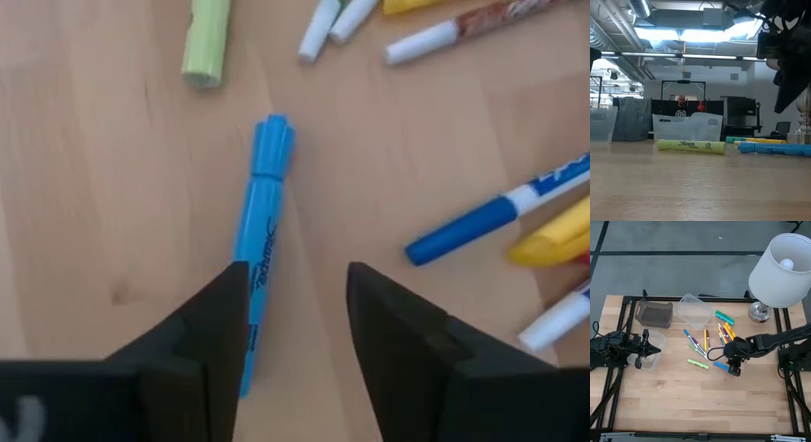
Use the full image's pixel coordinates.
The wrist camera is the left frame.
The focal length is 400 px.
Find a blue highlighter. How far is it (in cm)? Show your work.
Location: (263, 221)
Edge pixels: (233, 251), (270, 257)
Span in pixels = sqrt((270 - 233)^2 + (257 - 251)^2) = 37 px
Actual span: about 1.6 cm
Depth = focal length * actual span / span in pixels = 400 * 1.6 / 37 = 17.3 cm
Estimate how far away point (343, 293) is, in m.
0.178
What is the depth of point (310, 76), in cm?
18.5
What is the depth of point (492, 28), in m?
0.177
